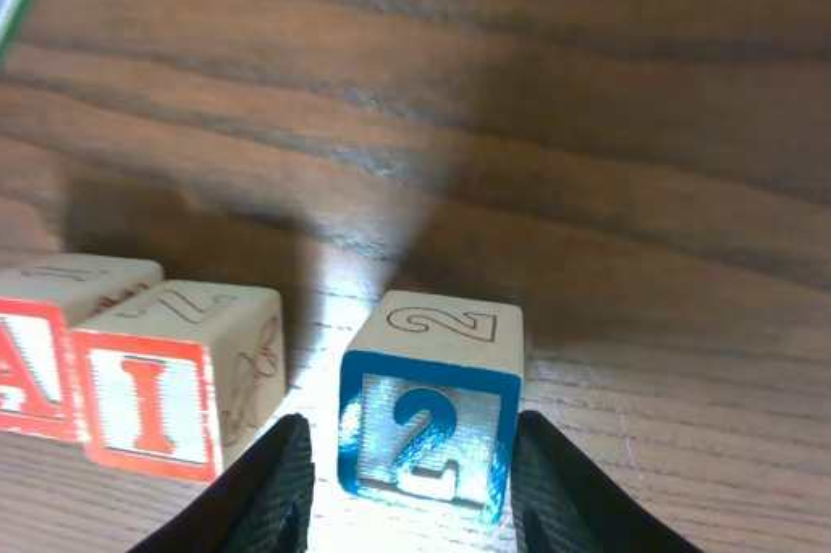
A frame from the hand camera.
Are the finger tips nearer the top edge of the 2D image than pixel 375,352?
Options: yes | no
no
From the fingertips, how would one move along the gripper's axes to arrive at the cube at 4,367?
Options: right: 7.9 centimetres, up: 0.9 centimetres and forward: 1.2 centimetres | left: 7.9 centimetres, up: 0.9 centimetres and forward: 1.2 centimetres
left: 7.9 centimetres, up: 0.9 centimetres and forward: 1.2 centimetres
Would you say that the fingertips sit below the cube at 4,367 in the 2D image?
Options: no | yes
yes
